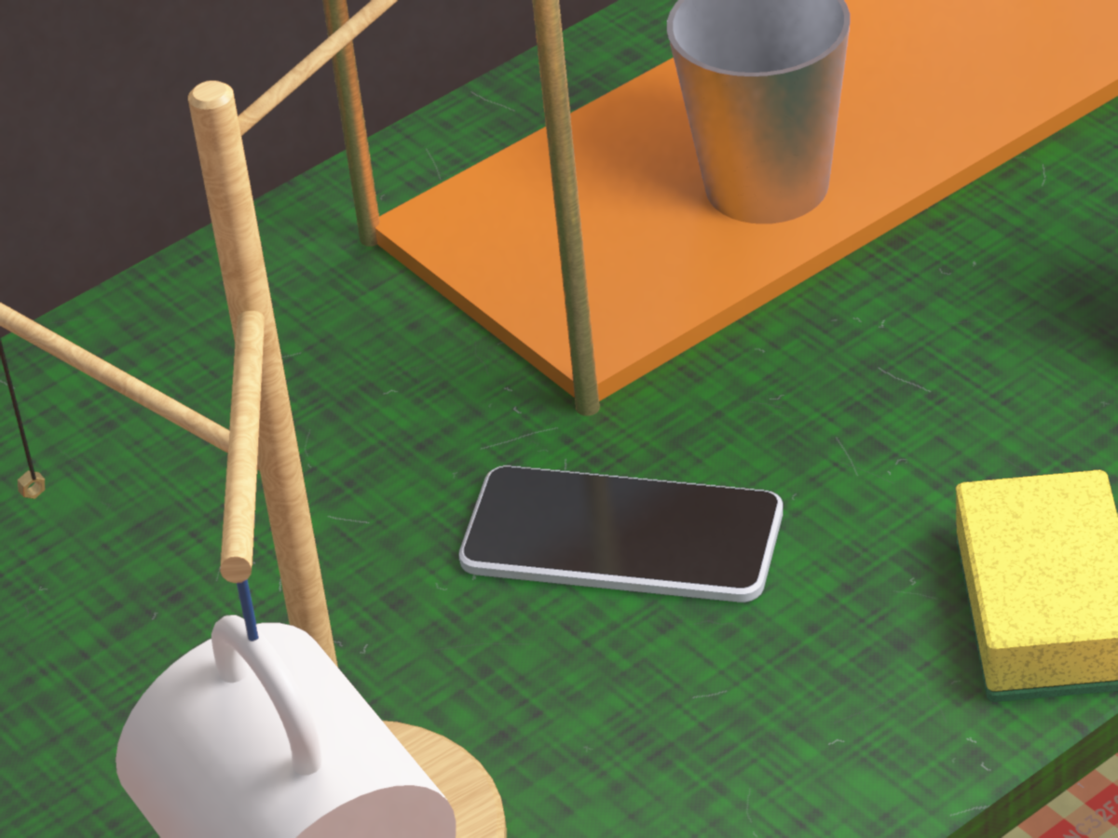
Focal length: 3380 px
Prompt: Check: the nut located at 34,489 nearer than 0.6 m to camera? Return a boolean.
Response: False

Prompt: How far from the camera would you say the phone located at 622,533 is? Answer in m. Roughly is fine.
Response: 1.5 m

Prompt: distance the mug located at 270,748 and the sponge located at 1042,583
Answer in m. Roughly is fine.
Response: 0.5 m

Prompt: Of the spot at 1114,763 and the mug located at 270,748, is the latter farther from the camera? Return a boolean.
Response: False

Prompt: How far does the camera sit from the sponge located at 1042,583? Answer in m. Roughly is fine.
Response: 1.5 m

